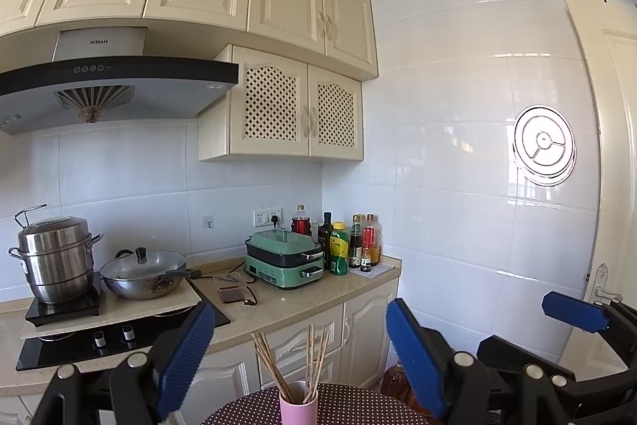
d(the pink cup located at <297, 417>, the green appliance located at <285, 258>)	63 centimetres
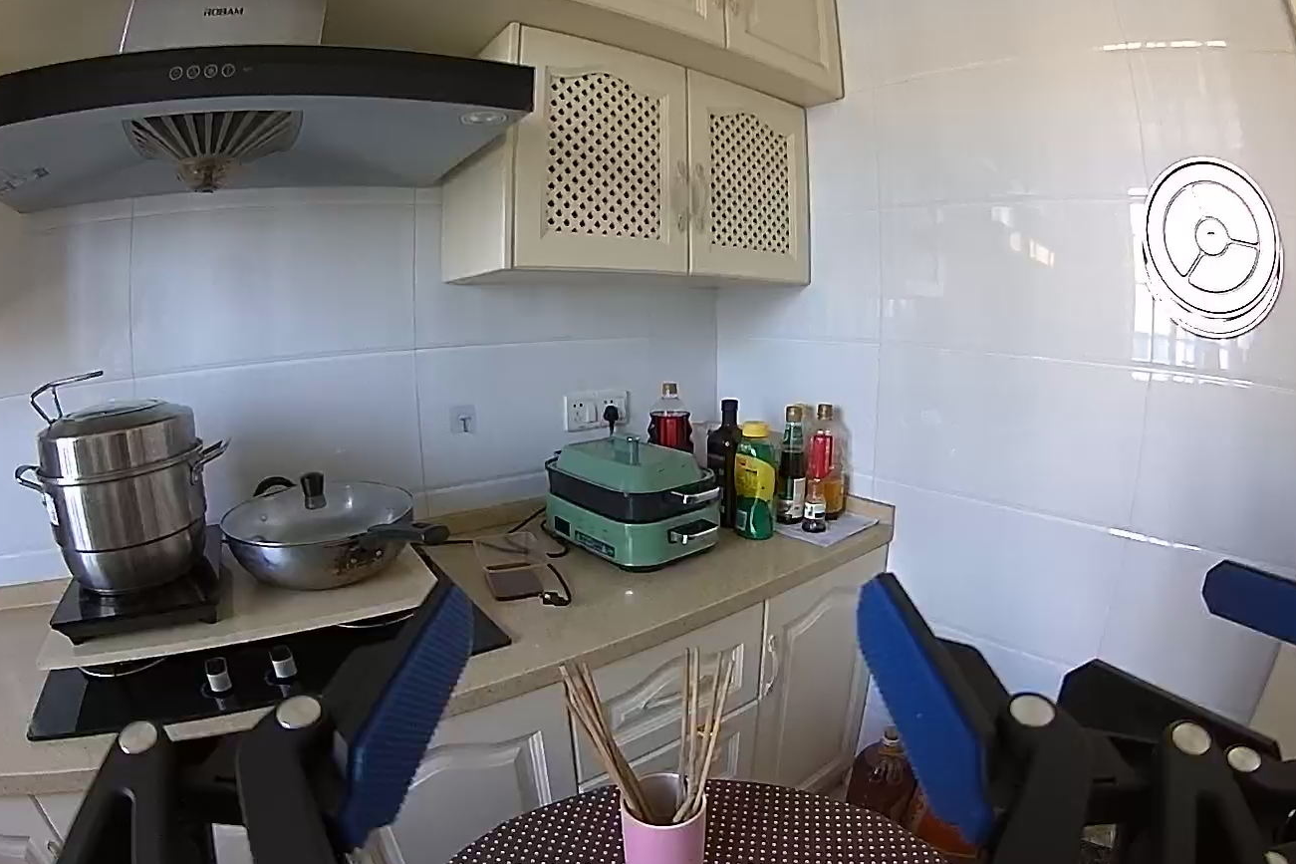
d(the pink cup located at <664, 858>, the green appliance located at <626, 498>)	64 centimetres
